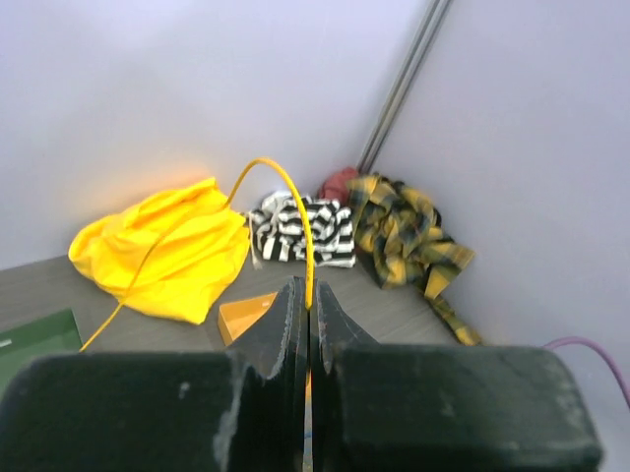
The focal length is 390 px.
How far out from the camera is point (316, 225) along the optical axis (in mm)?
831

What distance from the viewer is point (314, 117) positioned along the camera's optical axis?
2.660ft

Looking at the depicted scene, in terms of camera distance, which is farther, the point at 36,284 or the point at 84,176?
the point at 36,284

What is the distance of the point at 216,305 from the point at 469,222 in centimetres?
54.9

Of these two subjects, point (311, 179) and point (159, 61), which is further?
point (311, 179)

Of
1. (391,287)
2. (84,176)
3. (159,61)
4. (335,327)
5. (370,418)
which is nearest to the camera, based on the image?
(370,418)

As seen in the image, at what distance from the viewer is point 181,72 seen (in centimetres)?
58.6

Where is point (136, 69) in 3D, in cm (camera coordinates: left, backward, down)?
(25.6, -54.6, -24.1)

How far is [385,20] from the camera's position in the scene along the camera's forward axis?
72.1cm

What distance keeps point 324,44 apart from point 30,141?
49.1 cm

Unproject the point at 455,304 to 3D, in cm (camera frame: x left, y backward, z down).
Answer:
(-32.6, -90.3, 15.5)

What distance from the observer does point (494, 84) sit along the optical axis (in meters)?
0.709

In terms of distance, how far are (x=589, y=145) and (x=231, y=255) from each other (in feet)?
2.150

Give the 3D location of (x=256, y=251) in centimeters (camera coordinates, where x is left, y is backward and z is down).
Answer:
(13.1, -85.1, 2.9)

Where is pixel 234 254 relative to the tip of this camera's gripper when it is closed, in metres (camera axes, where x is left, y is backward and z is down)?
(0.161, -0.635, 0.014)

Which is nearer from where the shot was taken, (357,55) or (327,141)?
(357,55)

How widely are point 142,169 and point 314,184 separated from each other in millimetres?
434

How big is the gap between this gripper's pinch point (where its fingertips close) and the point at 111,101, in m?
0.553

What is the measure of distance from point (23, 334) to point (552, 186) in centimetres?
89.3

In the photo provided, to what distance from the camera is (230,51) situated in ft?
1.982

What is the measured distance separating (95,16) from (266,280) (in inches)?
20.62

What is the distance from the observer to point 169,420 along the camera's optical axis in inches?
1.18

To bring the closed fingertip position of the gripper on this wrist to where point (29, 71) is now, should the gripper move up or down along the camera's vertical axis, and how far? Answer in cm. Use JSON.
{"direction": "up", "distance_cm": 22.7}

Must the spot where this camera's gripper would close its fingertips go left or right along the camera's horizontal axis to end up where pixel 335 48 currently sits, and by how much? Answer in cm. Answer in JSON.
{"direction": "right", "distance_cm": 3.9}

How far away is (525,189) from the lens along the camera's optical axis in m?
0.712

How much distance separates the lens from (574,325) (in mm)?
698

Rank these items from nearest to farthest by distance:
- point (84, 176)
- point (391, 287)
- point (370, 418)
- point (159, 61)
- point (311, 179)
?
point (370, 418) < point (159, 61) < point (84, 176) < point (391, 287) < point (311, 179)
